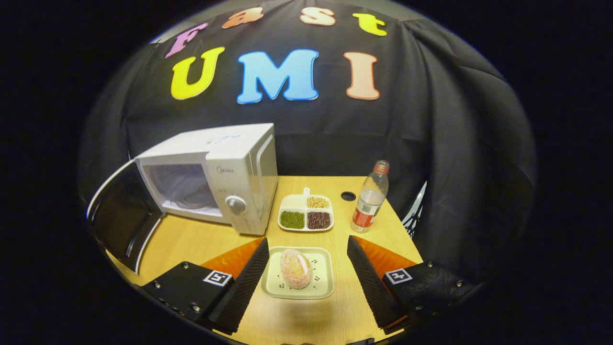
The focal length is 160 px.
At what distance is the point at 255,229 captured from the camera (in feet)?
1.10

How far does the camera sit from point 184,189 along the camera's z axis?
0.42 m

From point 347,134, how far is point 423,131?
395 mm

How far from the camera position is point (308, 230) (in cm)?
38.0

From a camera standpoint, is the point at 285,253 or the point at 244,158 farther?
the point at 285,253

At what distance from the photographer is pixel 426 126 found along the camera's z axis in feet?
1.75

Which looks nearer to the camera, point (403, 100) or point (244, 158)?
point (244, 158)

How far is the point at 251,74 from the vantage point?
0.47 metres

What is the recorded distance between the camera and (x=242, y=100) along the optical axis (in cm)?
53.0

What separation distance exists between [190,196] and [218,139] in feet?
0.86

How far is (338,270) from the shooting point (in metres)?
0.28

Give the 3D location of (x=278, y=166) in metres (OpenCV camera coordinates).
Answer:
(-0.129, -0.045, 0.697)

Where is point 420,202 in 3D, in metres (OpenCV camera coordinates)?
(0.688, 0.188, 0.719)

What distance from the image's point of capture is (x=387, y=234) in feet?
1.20

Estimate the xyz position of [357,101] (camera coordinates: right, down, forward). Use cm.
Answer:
(22.8, -37.2, 57.6)

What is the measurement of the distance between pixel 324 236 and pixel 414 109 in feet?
2.43

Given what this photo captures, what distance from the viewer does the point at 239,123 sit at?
22.92 inches

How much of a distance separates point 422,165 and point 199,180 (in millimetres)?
1022

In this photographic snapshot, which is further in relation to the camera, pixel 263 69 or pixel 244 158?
pixel 263 69

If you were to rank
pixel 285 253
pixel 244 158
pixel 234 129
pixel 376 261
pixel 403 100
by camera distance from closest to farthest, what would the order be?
pixel 376 261 < pixel 244 158 < pixel 285 253 < pixel 234 129 < pixel 403 100

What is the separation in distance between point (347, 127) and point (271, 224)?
540 mm

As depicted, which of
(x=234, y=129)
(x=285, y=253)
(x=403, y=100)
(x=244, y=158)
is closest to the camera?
(x=244, y=158)

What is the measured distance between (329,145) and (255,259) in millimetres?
628
